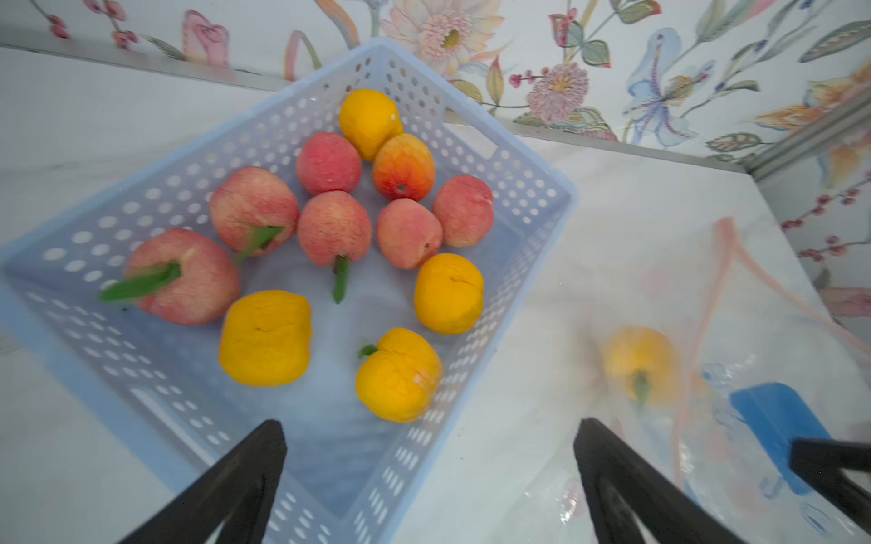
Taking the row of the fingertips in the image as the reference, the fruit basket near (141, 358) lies above it.
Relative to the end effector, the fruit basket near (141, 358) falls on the left.
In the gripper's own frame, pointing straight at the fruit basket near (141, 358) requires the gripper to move down.
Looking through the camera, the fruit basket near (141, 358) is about 206 mm away.
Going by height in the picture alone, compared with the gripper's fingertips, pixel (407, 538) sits lower.
